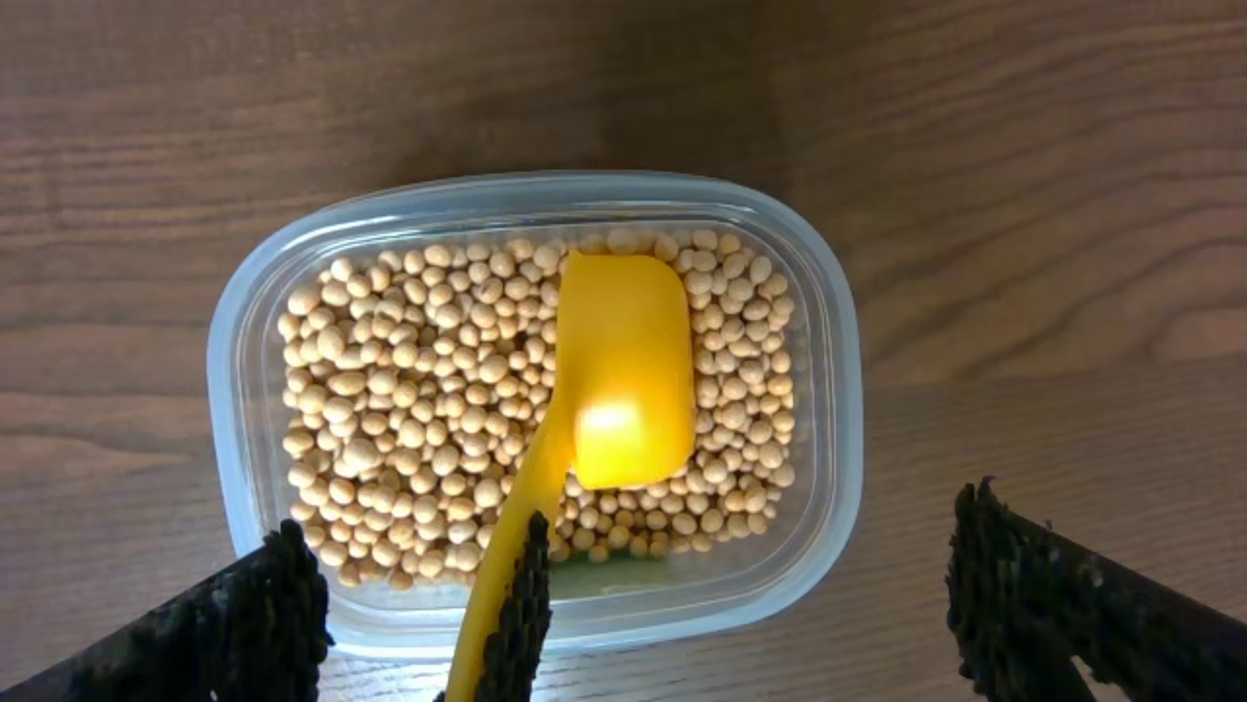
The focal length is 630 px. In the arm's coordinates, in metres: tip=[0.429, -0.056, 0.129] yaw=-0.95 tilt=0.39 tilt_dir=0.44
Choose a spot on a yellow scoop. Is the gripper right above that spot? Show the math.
Yellow scoop: pixel (616, 426)
Where the gripper would land: (600, 477)
Offset right in the image ≈ 0.003 m
Offset up in the image ≈ 0.013 m
Image right, in the arm's axes = (cos(yaw), sin(yaw)) = (cos(-0.95), sin(-0.95)) = (0.582, -0.813)
Image up, in the arm's axes = (-sin(yaw), cos(yaw)) = (0.813, 0.582)
Move = offset right × image right + offset up × image up = 0.003 × (0.582, -0.813) + 0.013 × (0.813, 0.582) = (0.012, 0.005) m
Target = tip + move = (0.429, -0.056) + (0.012, 0.005) = (0.441, -0.051) m
Length of the move = √(0.012² + 0.005²) = 0.013 m
Lined up (within 0.02 m)? 0.013 < 0.02, so yes
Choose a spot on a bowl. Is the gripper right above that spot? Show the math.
Bowl: pixel (630, 603)
Where the gripper would land: (600, 477)
Offset right in the image ≈ 0.009 m
Offset up in the image ≈ -0.036 m
Image right, in the arm's axes = (cos(yaw), sin(yaw)) = (cos(-0.95), sin(-0.95)) = (0.582, -0.813)
Image up, in the arm's axes = (-sin(yaw), cos(yaw)) = (0.813, 0.582)
Move = offset right × image right + offset up × image up = 0.009 × (0.582, -0.813) + (-0.036) × (0.813, 0.582) = (-0.024, -0.028) m
Target = tip + move = (0.429, -0.056) + (-0.024, -0.028) = (0.405, -0.084) m
Length of the move = √((-0.024)² + (-0.028)²) = 0.037 m
Lined up (within 0.02 m)? 0.037 ≥ 0.02, so no
